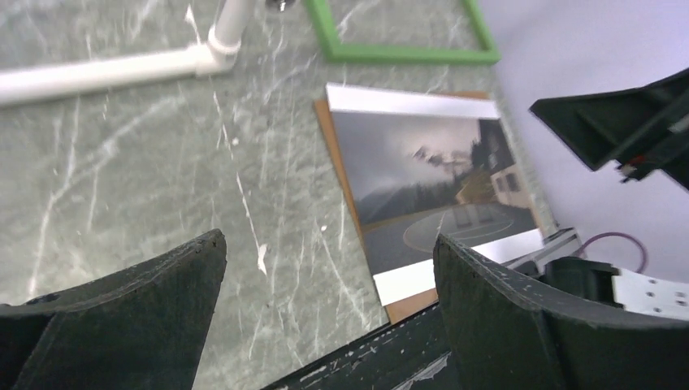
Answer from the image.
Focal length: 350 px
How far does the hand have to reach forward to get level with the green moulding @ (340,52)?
391 mm.

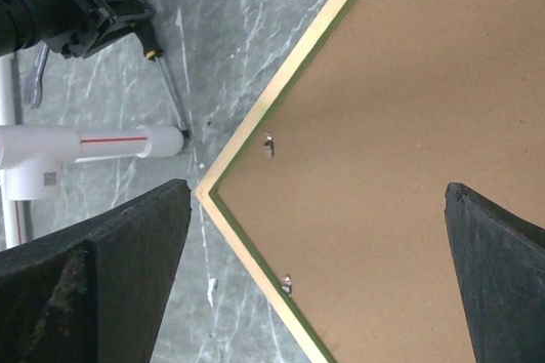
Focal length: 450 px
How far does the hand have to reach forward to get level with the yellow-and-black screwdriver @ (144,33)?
323 mm.

